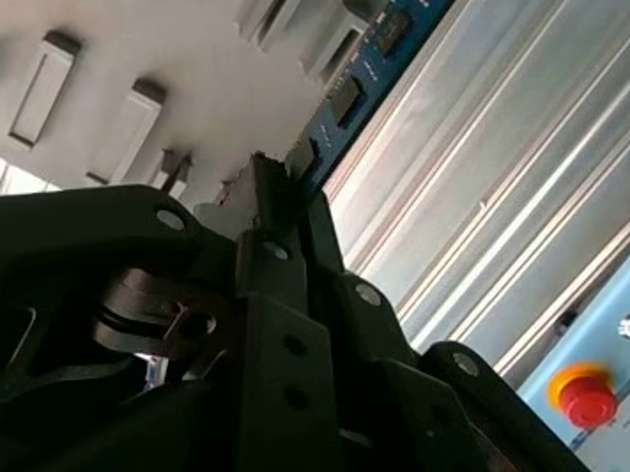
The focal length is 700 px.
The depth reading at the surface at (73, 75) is 336 mm.
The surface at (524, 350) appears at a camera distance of 449 mm.
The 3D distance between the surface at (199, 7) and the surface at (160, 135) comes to 67 mm.
